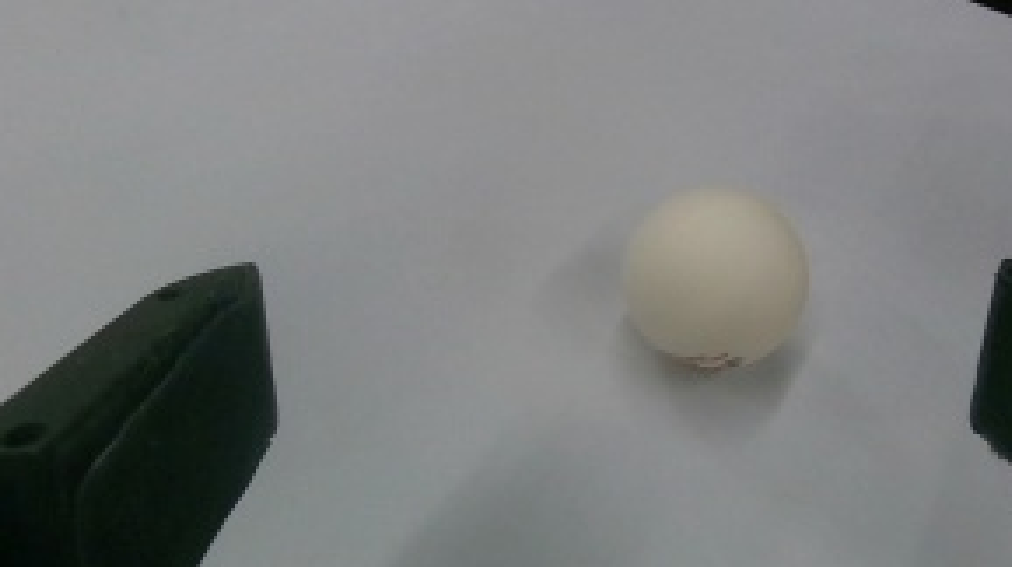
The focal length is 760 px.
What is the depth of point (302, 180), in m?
0.21
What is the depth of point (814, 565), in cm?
14.6
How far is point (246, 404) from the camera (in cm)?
7.7
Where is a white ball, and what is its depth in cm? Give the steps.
Pixel: (712, 264)
Endpoints: (625, 280), (807, 280)
Size in pixels = 807 - 625 = 182 px
Actual size ≈ 3.8 cm
Depth = focal length · actual size / size in pixels = 760 · 3.8 / 182 = 15.9 cm
